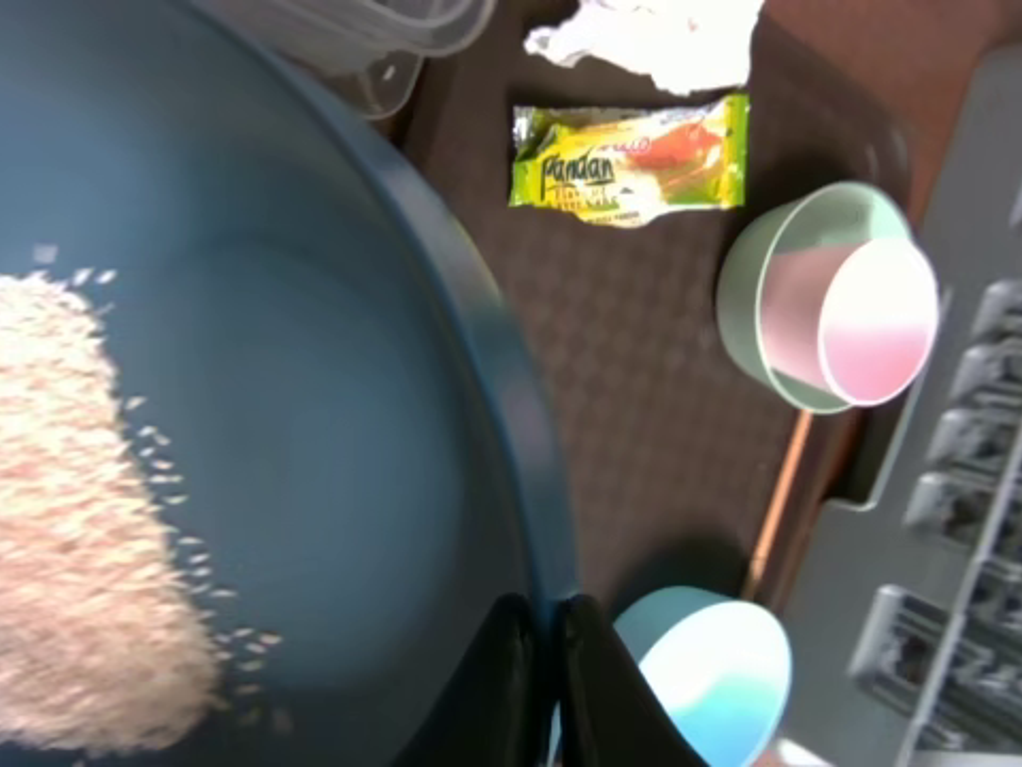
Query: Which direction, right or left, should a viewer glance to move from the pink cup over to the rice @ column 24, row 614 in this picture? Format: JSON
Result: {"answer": "left"}
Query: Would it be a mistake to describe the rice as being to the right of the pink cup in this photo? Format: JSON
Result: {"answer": "yes"}
